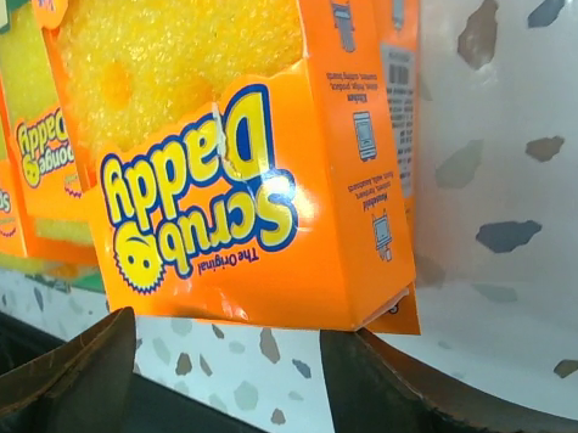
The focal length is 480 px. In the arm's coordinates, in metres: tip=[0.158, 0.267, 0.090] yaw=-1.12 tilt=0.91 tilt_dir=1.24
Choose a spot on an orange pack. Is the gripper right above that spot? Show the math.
Orange pack: pixel (228, 116)
Spot straight below the gripper: (226, 321)
Offset right in the picture ≈ 0.009 m
Offset up in the picture ≈ 0.061 m
Picture right, in the arm's axes = (cos(yaw), sin(yaw)) = (cos(-1.12), sin(-1.12)) = (0.436, -0.900)
Picture up, in the arm's axes = (-sin(yaw), cos(yaw)) = (0.900, 0.436)
Move = offset right × picture right + offset up × picture up = 0.009 × (0.436, -0.900) + 0.061 × (0.900, 0.436) = (0.059, 0.018) m
Goal = tip + move = (0.158, 0.267) + (0.059, 0.018) = (0.217, 0.285) m
Distance to move = √(0.059² + 0.018²) = 0.062 m
Lined up (within 0.02 m)? 0.062 ≥ 0.02, so no
